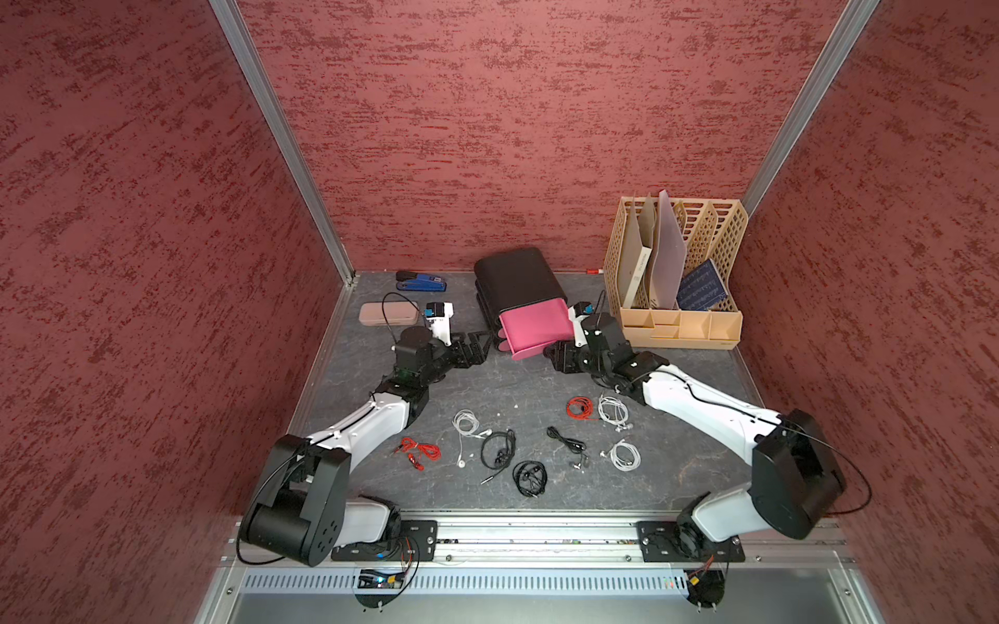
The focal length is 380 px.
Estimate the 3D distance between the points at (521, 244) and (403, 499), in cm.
75.9
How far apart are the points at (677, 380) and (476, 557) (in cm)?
52.8
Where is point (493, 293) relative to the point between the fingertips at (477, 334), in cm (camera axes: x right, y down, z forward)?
3.1, -9.9, 10.7
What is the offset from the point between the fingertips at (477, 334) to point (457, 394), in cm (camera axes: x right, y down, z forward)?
-6.3, 16.2, 10.2
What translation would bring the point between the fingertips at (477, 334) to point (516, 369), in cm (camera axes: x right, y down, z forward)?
9.0, 10.5, 14.7
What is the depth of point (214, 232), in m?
0.71
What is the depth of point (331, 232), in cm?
111.7
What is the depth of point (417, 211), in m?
1.08
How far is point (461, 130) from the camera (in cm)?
90.0
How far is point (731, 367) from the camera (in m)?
1.03
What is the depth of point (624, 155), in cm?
95.3
